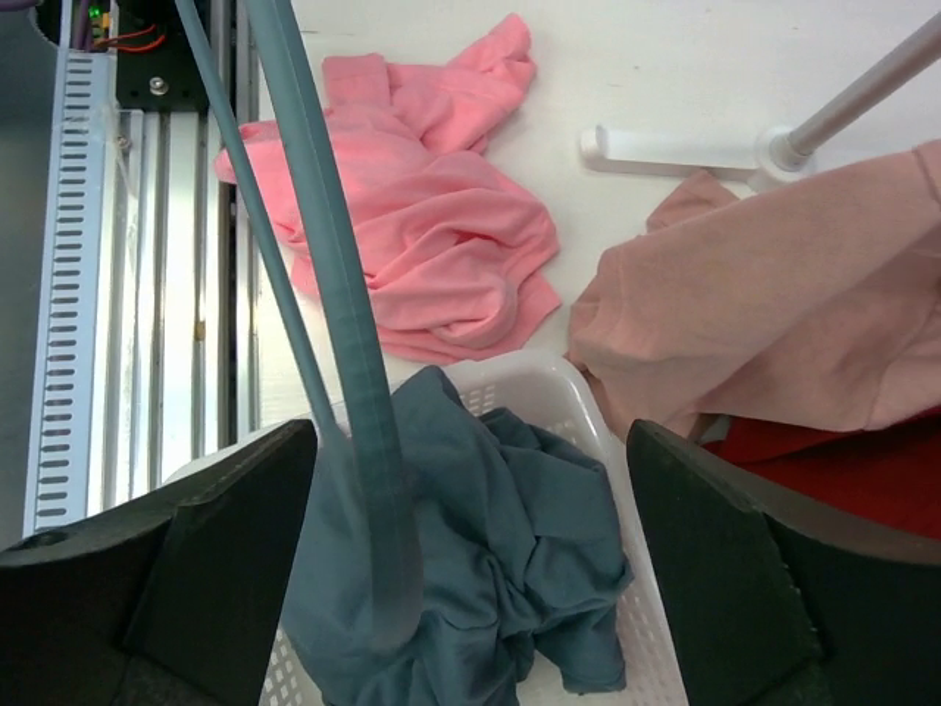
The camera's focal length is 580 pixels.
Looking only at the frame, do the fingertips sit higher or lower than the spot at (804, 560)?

Higher.

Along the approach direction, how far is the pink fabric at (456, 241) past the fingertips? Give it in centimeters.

24.7

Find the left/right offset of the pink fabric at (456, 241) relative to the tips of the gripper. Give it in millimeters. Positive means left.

+11

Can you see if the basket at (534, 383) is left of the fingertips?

No.

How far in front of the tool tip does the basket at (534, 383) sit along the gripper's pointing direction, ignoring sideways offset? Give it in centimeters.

14.0

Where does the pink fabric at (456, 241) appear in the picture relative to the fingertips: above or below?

Above.

